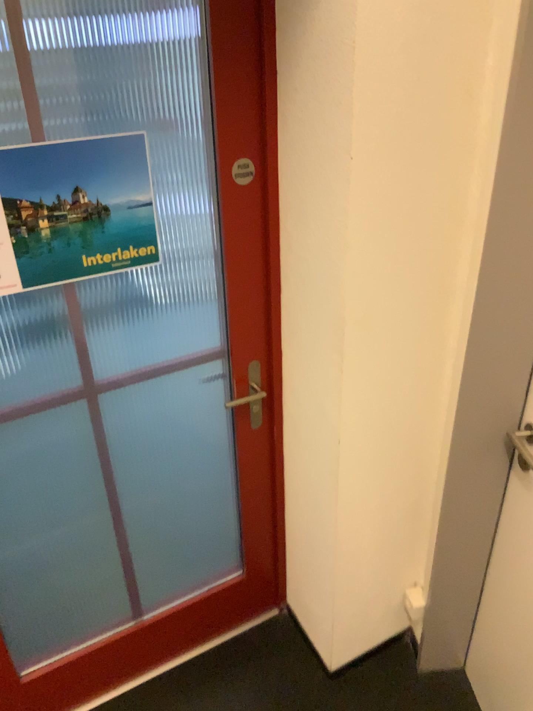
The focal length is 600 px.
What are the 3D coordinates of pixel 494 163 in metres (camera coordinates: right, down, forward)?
(0.45, -0.36, 1.17)

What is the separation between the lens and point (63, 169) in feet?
4.01

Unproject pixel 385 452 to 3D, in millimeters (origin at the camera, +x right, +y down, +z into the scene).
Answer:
(323, 281, 1595)

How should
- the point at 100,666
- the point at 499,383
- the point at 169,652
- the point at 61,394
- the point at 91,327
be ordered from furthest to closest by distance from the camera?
the point at 91,327 → the point at 169,652 → the point at 100,666 → the point at 61,394 → the point at 499,383

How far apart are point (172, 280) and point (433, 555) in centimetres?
167

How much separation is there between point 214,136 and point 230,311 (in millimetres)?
434

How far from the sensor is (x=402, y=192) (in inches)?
48.7

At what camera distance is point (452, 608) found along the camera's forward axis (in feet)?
6.04

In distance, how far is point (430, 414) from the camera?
1.61 metres

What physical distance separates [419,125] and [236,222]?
1.57 ft

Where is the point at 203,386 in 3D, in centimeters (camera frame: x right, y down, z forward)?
(-18, 11, 168)

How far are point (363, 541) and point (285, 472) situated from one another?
30 centimetres

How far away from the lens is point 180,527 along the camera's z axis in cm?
183

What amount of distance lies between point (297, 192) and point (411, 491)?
3.04 feet

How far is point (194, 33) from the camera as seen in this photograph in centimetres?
124

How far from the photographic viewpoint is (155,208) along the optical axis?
4.46ft

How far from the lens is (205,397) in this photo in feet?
5.54

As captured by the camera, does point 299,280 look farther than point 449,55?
Yes

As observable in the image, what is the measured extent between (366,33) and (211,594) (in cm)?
170

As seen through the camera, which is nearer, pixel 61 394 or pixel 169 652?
pixel 61 394

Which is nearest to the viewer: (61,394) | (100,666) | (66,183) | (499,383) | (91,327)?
(66,183)

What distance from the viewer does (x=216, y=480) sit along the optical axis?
1.85 metres

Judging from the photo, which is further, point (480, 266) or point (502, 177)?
point (480, 266)
